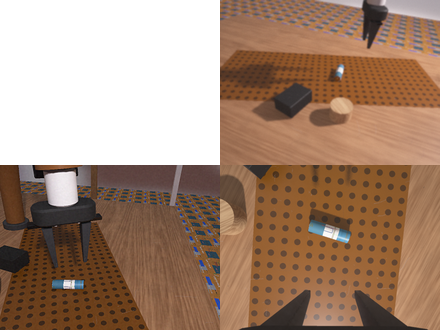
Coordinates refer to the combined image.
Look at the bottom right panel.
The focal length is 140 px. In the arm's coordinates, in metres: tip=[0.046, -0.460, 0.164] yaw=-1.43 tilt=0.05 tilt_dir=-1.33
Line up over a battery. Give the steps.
Battery: at (329, 231)
Going straight down, the gripper lands at: (328, 269)
Error right in the image: about 0.001 m
Error up in the image: about 0.069 m
Image right, in the arm's axes = (cos(yaw), sin(yaw)) = (cos(-1.43), sin(-1.43)) = (0.140, -0.990)
Image up, in the arm's axes = (-sin(yaw), cos(yaw)) = (0.990, 0.140)
Move = error right * image right + error up * image up = 0.001 * (0.140, -0.990) + 0.069 * (0.990, 0.140) = (0.068, 0.009) m
New position = tip + move = (0.046, -0.460) + (0.068, 0.009) = (0.114, -0.451) m
Distance to move = sqrt(0.068^2 + 0.009^2) = 0.069 m
Lined up before the move (within 0.02 m)? 0.069 >= 0.02, so no
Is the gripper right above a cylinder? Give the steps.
Cylinder: at (231, 218)
Going straight down, the gripper lands at: (328, 269)
Error right in the image: about -0.146 m
Error up in the image: about 0.087 m
Image right, in the arm's axes = (cos(yaw), sin(yaw)) = (cos(-1.43), sin(-1.43)) = (0.140, -0.990)
Image up, in the arm's axes = (-sin(yaw), cos(yaw)) = (0.990, 0.140)
Move = error right * image right + error up * image up = -0.146 * (0.140, -0.990) + 0.087 * (0.990, 0.140) = (0.066, 0.157) m
New position = tip + move = (0.046, -0.460) + (0.066, 0.157) = (0.112, -0.303) m
Distance to move = sqrt(0.066^2 + 0.157^2) = 0.170 m
Lined up (within 0.02 m)? 0.170 >= 0.02, so no
